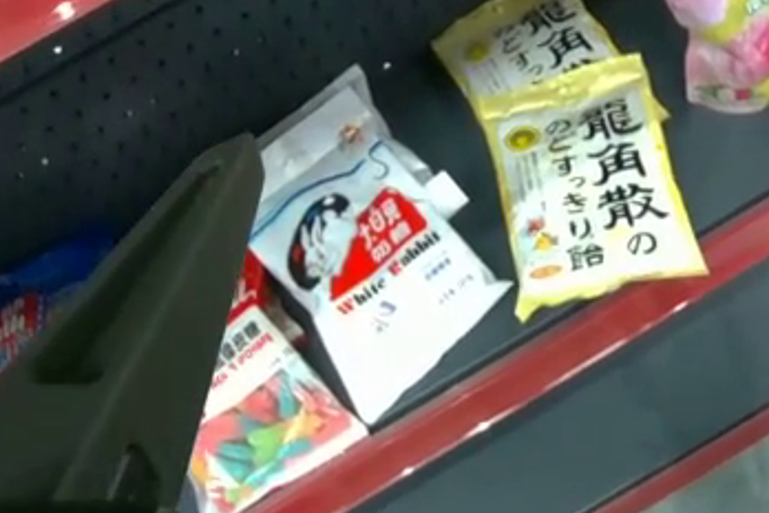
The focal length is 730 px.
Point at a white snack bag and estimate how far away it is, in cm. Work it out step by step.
Position in the image: (356, 246)
Edges: (287, 179), (440, 357)
Apparent span = √((440 - 287)² + (357 - 179)²) = 235 px
Real span ≈ 17.9 cm
Distance = focal length × real span / apparent span = 730 × 17.9 / 235 = 55.6 cm
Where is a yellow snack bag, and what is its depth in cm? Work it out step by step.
Position in the image: (593, 206)
Edges: (504, 205), (668, 162)
Apparent span = √((668 - 504)² + (205 - 162)²) = 170 px
Real span ≈ 12.2 cm
Distance = focal length × real span / apparent span = 730 × 12.2 / 170 = 52.4 cm
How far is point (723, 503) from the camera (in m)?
0.875
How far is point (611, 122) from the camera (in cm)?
54.9
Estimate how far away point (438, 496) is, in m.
0.852
